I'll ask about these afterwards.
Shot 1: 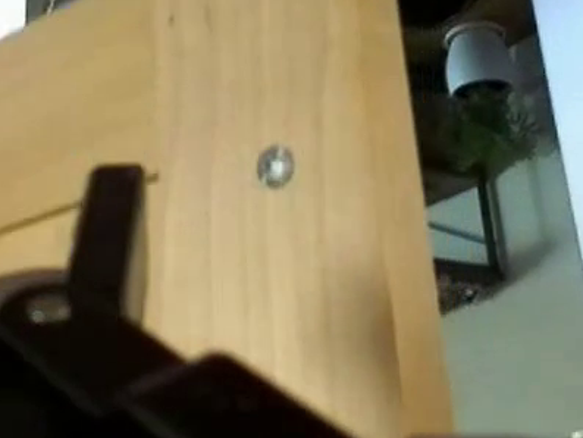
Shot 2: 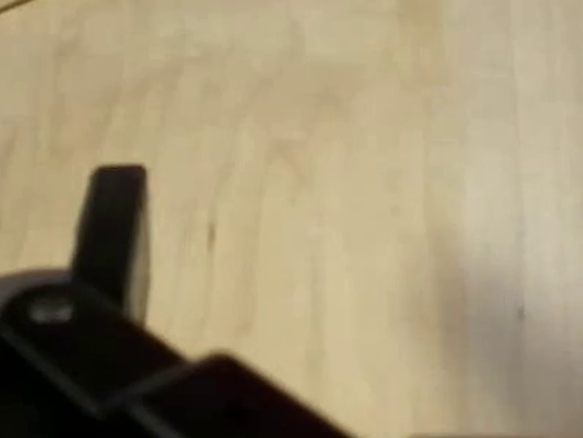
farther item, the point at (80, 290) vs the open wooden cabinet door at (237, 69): open wooden cabinet door at (237, 69)
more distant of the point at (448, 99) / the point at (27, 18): point at (27, 18)
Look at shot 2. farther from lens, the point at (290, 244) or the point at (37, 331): point at (290, 244)
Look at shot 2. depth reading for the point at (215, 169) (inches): 10.1
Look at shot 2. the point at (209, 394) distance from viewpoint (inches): 3.8
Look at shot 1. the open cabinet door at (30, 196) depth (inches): 10.5
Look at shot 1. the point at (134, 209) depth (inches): 5.6
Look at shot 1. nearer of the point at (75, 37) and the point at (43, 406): point at (43, 406)
